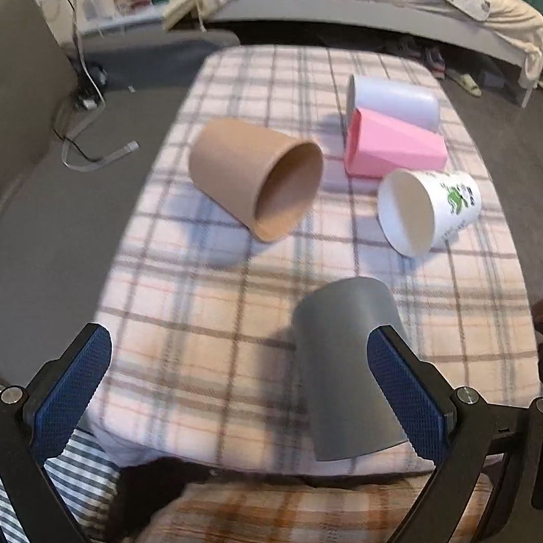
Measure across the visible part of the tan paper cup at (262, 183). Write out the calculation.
Physical size ~ 11.6 cm
Edge pixels: (188, 162), (314, 199)
Size in the image = sqrt((314 - 188)**2 + (199 - 162)**2) = 131 px
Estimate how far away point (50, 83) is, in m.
0.731
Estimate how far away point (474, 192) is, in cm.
22.3
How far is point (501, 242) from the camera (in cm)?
24.6
